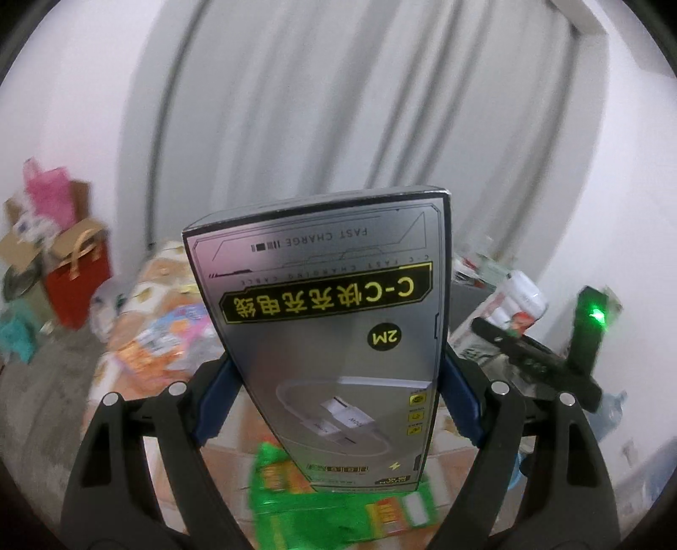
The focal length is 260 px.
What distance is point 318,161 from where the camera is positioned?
1056 millimetres

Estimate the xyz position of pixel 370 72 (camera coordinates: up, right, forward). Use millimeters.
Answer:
(808, 127, 840)

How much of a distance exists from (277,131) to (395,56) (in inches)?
24.05

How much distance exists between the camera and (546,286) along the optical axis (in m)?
1.188

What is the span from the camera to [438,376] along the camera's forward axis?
94 millimetres

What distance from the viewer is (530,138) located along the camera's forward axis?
3.530ft

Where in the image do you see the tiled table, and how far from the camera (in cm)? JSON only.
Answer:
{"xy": [237, 461], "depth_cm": 24.5}

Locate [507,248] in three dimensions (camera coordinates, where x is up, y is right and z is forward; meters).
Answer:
(0.135, 1.076, 1.415)

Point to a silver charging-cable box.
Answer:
(334, 321)

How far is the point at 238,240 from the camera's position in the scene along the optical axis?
0.243ft

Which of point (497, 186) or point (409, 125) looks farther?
point (497, 186)

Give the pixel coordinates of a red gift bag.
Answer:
[75, 284]

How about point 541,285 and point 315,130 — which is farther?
point 541,285

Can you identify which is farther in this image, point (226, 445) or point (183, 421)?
point (226, 445)

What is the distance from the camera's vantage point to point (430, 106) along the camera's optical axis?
0.926 m

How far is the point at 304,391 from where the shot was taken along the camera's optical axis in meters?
0.097

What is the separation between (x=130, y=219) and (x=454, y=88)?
1588 millimetres

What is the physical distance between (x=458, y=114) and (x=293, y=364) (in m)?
1.322

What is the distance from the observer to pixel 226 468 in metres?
0.230

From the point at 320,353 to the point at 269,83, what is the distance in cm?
115.0
